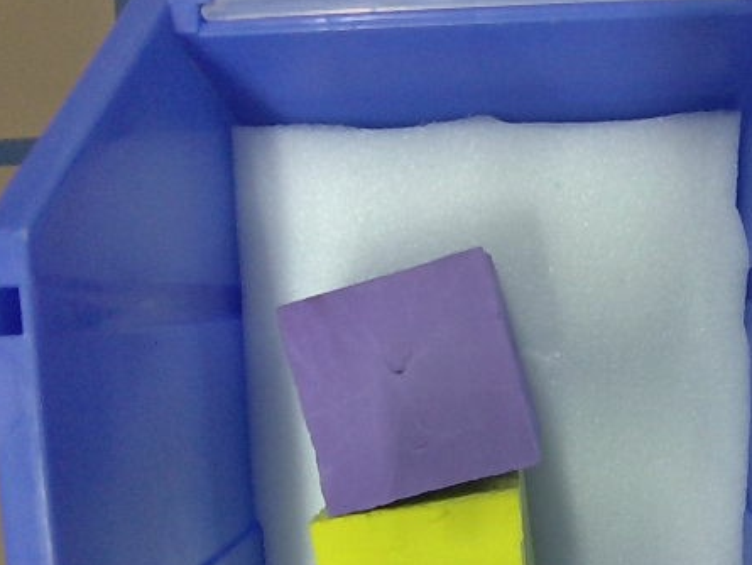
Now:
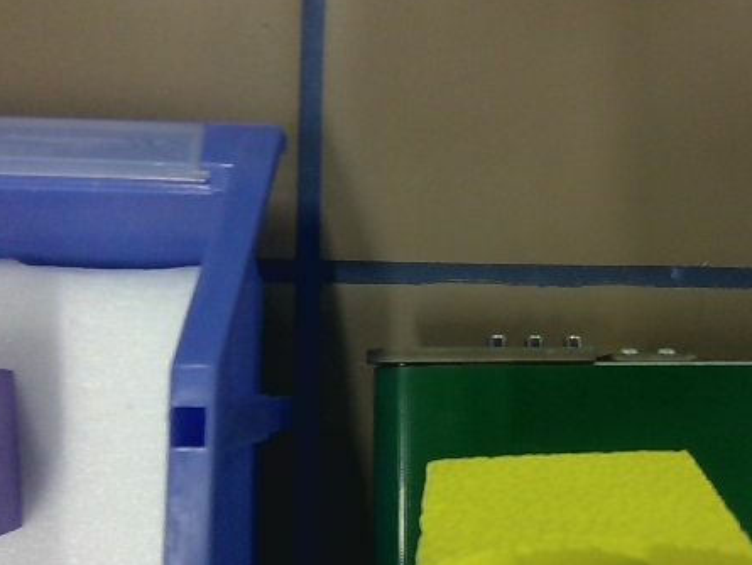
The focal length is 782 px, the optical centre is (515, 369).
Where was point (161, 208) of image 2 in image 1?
[686, 37]
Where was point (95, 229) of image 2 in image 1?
[593, 72]
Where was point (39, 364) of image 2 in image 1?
[520, 239]
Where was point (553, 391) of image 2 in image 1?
out of view
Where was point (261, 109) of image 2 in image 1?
out of view
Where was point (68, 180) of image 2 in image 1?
[590, 6]
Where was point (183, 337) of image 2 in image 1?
out of view
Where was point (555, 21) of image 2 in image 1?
out of view
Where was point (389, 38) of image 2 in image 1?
out of view
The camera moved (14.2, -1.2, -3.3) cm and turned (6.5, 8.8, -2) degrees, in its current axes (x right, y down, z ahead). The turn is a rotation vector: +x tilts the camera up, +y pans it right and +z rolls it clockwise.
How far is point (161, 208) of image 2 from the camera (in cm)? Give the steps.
In image 1: (686, 37)
Lens distortion: small
With the camera's turn undone = (686, 37) rotated by (-6.5, -8.8, 2) degrees = (568, 147)
Disparity in x = 568 − 161 = 407 px
Pixels from centre = 568 − 515 = 53 px
Depth = (focal length × move right − pixels from centre × move ahead) ÷ disparity = (782 × 14.2 − 53 × (-3.3)) ÷ 407 = (11104.4 − (-174.9)) ÷ 407 = 11279.3 ÷ 407 = 27.7 cm
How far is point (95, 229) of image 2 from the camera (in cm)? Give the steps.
In image 1: (593, 72)
Lens distortion: small
With the camera's turn undone = (593, 72) rotated by (-6.5, -8.8, 2) degrees = (480, 172)
Disparity in x = 480 − 95 = 385 px
Pixels from centre = 480 − 515 = -35 px
Depth = (focal length × move right − pixels from centre × move ahead) ÷ disparity = (782 × 14.2 − (-35) × (-3.3)) ÷ 385 = (11104.4 − 115.5) ÷ 385 = 10988.9 ÷ 385 = 28.5 cm
